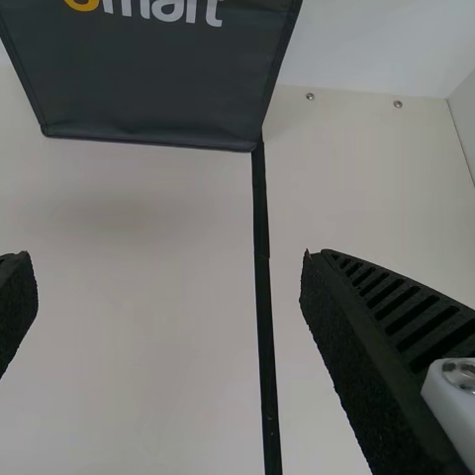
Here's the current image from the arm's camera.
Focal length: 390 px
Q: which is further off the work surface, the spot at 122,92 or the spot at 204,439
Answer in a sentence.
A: The one that's higher is the spot at 122,92.
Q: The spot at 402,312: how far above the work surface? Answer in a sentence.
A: Relative to the work surface, the height of the spot at 402,312 is 35.7 cm.
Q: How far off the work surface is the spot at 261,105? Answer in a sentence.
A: Measured up from the work surface, the spot at 261,105 is at 7.8 cm.
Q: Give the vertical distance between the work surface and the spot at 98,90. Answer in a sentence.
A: Measured up from the work surface, the spot at 98,90 is at 8.4 cm.
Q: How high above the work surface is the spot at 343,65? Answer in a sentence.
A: The spot at 343,65 is 4.0 cm above the work surface.
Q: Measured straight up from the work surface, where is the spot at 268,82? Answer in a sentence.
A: The spot at 268,82 is 11.3 cm above the work surface.
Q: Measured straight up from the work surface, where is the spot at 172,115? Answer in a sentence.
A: Measured up from the work surface, the spot at 172,115 is at 5.1 cm.
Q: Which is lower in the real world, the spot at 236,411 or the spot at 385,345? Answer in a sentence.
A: The one that's lower is the spot at 236,411.
